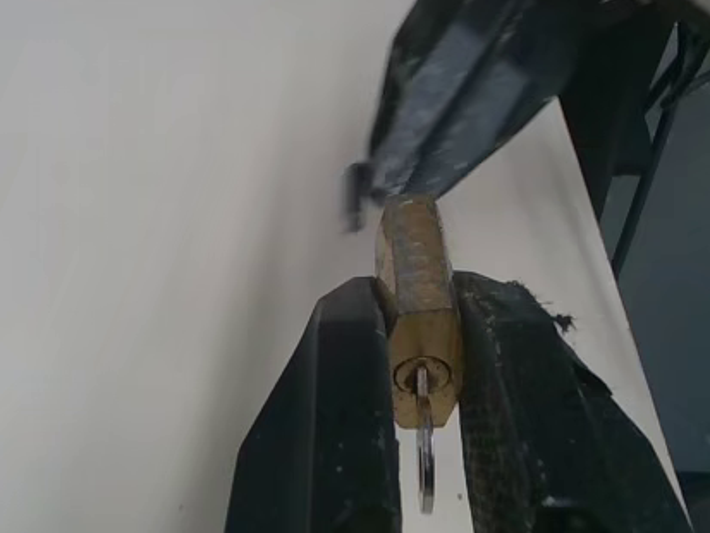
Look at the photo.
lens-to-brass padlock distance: 9.0 cm.
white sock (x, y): No white sock visible.
